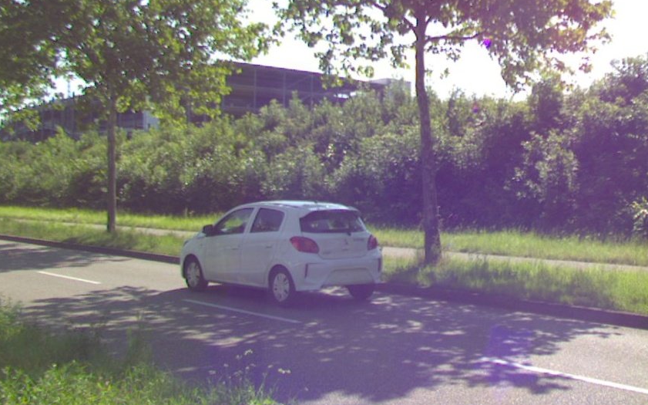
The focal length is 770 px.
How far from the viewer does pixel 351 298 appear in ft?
32.8

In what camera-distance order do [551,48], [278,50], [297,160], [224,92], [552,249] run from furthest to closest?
1. [297,160]
2. [224,92]
3. [552,249]
4. [278,50]
5. [551,48]

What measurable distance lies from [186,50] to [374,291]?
695 inches

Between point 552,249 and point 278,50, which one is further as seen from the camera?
point 552,249

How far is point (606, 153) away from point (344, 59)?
12.9 m

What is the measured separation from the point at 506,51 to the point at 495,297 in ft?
24.4

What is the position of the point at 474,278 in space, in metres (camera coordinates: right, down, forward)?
(2.52, 1.25, 12.65)

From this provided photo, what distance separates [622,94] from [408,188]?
924 cm

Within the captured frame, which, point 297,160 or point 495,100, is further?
point 297,160

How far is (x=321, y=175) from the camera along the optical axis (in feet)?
118

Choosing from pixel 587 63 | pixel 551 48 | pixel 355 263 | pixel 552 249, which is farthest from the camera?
pixel 552 249

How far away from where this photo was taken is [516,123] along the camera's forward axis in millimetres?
29937

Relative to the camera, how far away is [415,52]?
1799cm

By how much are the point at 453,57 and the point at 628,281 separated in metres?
8.14

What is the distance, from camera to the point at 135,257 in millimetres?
20497

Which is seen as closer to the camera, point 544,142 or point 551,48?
point 551,48

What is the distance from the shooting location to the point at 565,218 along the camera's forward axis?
2477 cm

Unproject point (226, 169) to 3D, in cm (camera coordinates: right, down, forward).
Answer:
(-497, -173, 4188)

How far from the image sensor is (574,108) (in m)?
30.3

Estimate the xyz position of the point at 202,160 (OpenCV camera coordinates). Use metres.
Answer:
(-7.27, -2.58, 49.18)

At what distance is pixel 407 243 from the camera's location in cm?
1025

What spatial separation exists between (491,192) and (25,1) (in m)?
16.2

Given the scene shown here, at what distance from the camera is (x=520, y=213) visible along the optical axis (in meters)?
26.8
